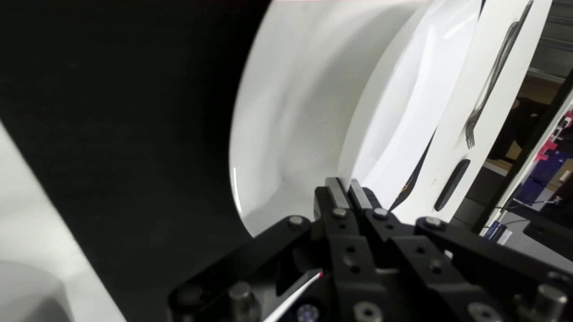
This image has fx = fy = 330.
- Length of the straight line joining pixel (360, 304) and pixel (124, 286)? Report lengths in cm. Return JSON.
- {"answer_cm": 15.6}
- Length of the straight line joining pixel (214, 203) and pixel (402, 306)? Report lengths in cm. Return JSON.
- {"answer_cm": 13.5}
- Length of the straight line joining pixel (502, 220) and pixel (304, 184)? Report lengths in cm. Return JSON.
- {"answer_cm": 293.0}
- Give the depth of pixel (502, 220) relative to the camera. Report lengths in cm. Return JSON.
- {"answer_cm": 257.2}
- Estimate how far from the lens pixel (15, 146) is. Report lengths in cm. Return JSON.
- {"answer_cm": 11.5}
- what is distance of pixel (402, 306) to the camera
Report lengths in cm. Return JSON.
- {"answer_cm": 8.5}
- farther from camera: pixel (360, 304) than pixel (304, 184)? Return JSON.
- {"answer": false}
